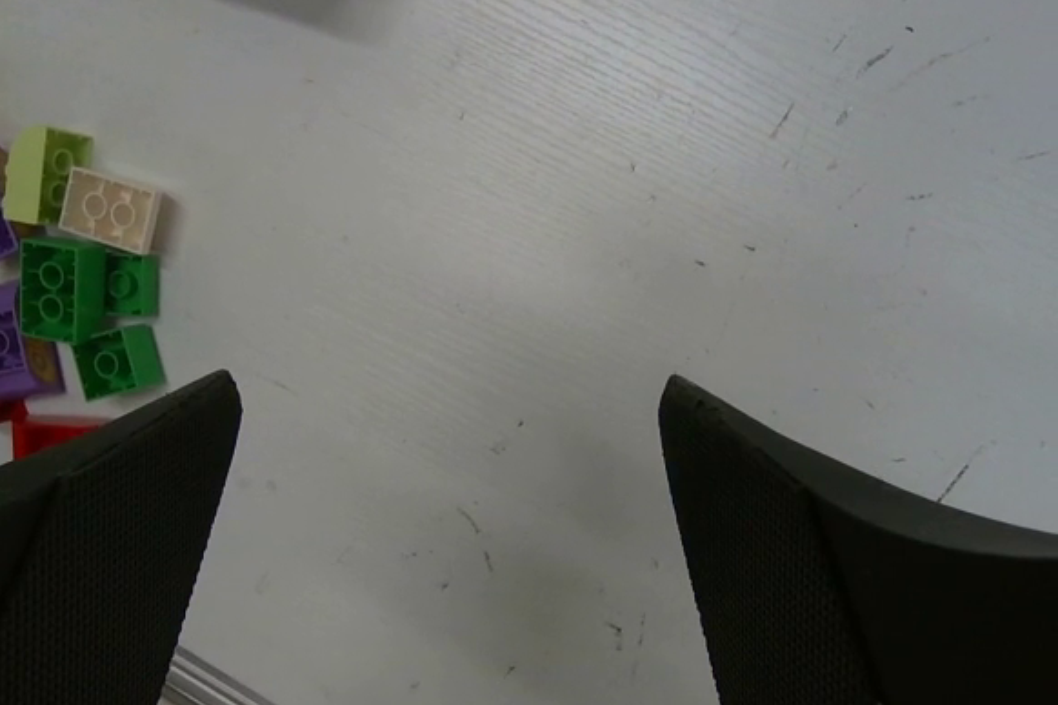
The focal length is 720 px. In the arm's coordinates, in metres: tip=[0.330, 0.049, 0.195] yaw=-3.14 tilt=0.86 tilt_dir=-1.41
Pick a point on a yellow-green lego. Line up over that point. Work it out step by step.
Yellow-green lego: pixel (46, 151)
Where the gripper would land: (535, 332)
Gap right in the image ≈ -0.234 m
Gap up in the image ≈ 0.083 m
Image right, in the arm's axes = (cos(yaw), sin(yaw)) = (cos(-3.14), sin(-3.14)) = (-1.000, -0.002)
Image up, in the arm's axes = (-sin(yaw), cos(yaw)) = (0.002, -1.000)
Move = gap right × image right + gap up × image up = -0.234 × (-1.000, -0.002) + 0.083 × (0.002, -1.000) = (0.234, -0.083) m
Goal = tip + move = (0.330, 0.049) + (0.234, -0.083) = (0.564, -0.034) m
Distance to move = √(0.234² + (-0.083)²) = 0.248 m
Lined up before moving (within 0.02 m)? 0.248 ≥ 0.02, so no
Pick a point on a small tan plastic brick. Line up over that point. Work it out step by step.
Small tan plastic brick: pixel (109, 211)
Where the gripper would land: (535, 332)
Gap right in the image ≈ -0.208 m
Gap up in the image ≈ 0.055 m
Image right, in the arm's axes = (cos(yaw), sin(yaw)) = (cos(-3.14), sin(-3.14)) = (-1.000, -0.002)
Image up, in the arm's axes = (-sin(yaw), cos(yaw)) = (0.002, -1.000)
Move = gap right × image right + gap up × image up = -0.208 × (-1.000, -0.002) + 0.055 × (0.002, -1.000) = (0.208, -0.055) m
Goal = tip + move = (0.330, 0.049) + (0.208, -0.055) = (0.538, -0.006) m
Distance to move = √(0.208² + (-0.055)²) = 0.215 m
Lined up before moving (within 0.02 m)? 0.215 ≥ 0.02, so no
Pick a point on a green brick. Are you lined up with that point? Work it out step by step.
Green brick: pixel (119, 360)
Where the gripper would land: (535, 332)
Gap right in the image ≈ -0.204 m
Gap up in the image ≈ -0.018 m
Image right, in the arm's axes = (cos(yaw), sin(yaw)) = (cos(-3.14), sin(-3.14)) = (-1.000, -0.002)
Image up, in the arm's axes = (-sin(yaw), cos(yaw)) = (0.002, -1.000)
Move = gap right × image right + gap up × image up = -0.204 × (-1.000, -0.002) + (-0.018) × (0.002, -1.000) = (0.204, 0.018) m
Goal = tip + move = (0.330, 0.049) + (0.204, 0.018) = (0.534, 0.067) m
Distance to move = √(0.204² + 0.018²) = 0.205 m
Lined up (within 0.02 m)? 0.205 ≥ 0.02, so no
